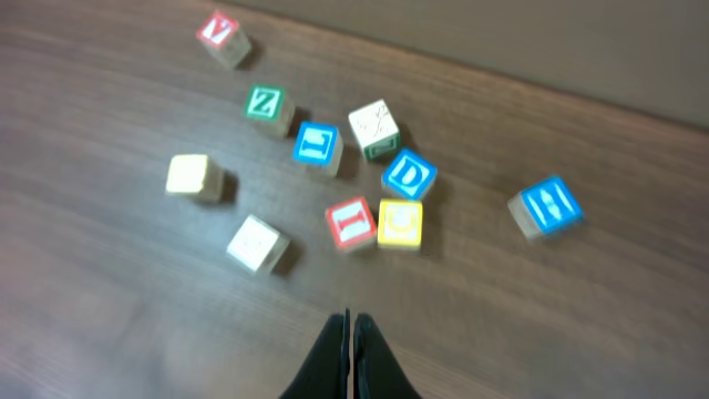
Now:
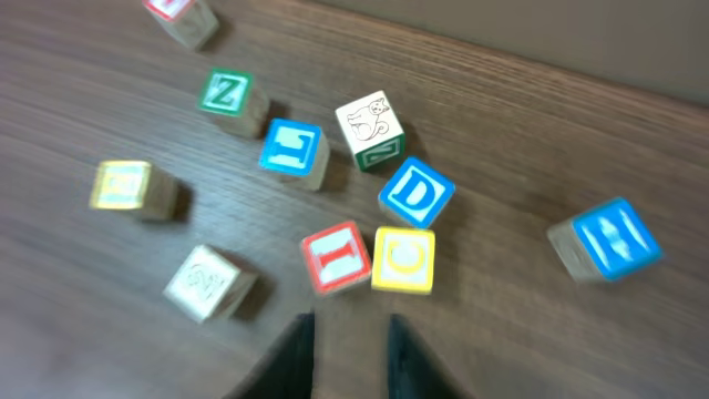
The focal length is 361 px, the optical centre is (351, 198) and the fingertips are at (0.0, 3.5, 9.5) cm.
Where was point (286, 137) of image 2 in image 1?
[311, 136]
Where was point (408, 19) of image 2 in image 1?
[402, 42]
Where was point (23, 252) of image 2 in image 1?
[109, 229]
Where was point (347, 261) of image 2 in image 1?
[359, 225]
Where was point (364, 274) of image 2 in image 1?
[371, 234]
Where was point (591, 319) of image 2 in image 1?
[538, 266]
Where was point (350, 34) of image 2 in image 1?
[357, 55]
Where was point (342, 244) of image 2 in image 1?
[355, 213]
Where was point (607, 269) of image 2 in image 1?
[544, 226]
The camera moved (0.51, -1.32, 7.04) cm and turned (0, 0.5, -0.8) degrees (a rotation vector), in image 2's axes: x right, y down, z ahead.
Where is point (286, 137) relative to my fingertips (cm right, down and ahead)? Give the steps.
In image 1: (311, 136)
Lens distortion: small
With the camera's turn undone = (311, 136) rotated by (0, -0.5, 0.8) degrees = (309, 135)
Shift in x = 309 - 286 = 23 px
Pixels from centre = 309 - 351 = -42 px
Depth = (focal length × move right - pixels from centre × move ahead) / shift = (361 × 0.51 - (-42) × 7.04) / 23 = (184.11 - (-295.68)) / 23 = 479.79 / 23 = 20.9 cm
Right of the camera = (x - centre x) × depth / focal length = (286 - 351) × 20.9 / 361 = -3.8 cm
Down from the camera = (y - centre y) × depth / focal length = (137 - 198) × 20.9 / 361 = -3.5 cm
From the fingertips = (right, down, depth) - fingertips = (-3.8, -3.5, 20.9) - (0.0, 3.5, 9.5) = (-3.8, -7.0, 11.4) cm
Between the fingers? no
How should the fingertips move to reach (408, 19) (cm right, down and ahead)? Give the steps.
In image 1: (402, 42)
Lens distortion: small
With the camera's turn undone = (402, 42) rotated by (0, -0.5, 0.8) degrees = (401, 43)
Shift in y = 43 - 19 = 24 px
Pixels from centre = 43 - 198 = -155 px
Depth = (focal length × move down - pixels from centre × move ahead) / shift = (361 × (-1.32) - (-155) × 7.04) / 24 = (-476.52 - (-1091.2)) / 24 = 614.68 / 24 = 25.6 cm
Right of the camera ≈ 4.1 cm
Down from the camera ≈ -12.9 cm
From the fingertips = (right, down, depth) - fingertips = (4.1, -12.9, 25.6) - (0.0, 3.5, 9.5) = (4.1, -16.4, 16.1) cm
Between the fingers? no
